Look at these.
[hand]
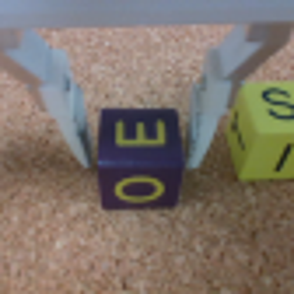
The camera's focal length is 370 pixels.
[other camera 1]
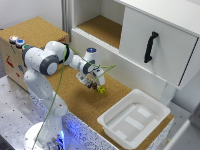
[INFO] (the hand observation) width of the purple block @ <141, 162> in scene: 0.032m
